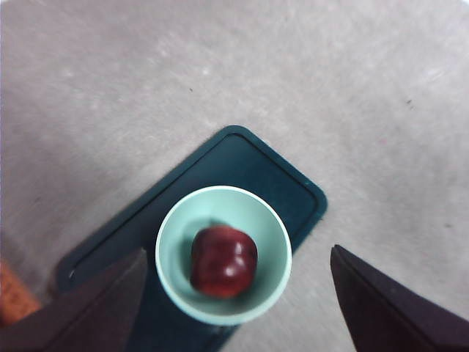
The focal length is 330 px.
When the black tray at [233, 158] and the pale green bowl at [233, 207] are compared, the object farther from the robot's fingertips is the black tray.
On the horizontal axis of the image, the gripper is positioned relative to the red apple on the right.
In image terms, the vertical direction the black tray at [233, 158] must move to reach the red apple is down.
